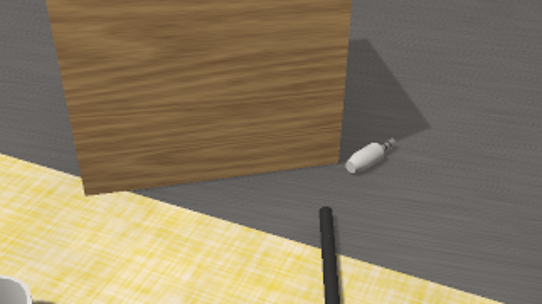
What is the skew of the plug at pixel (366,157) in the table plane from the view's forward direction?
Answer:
46 deg.
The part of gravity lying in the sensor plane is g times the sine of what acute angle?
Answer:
55 deg.
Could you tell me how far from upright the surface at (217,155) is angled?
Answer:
0 deg.
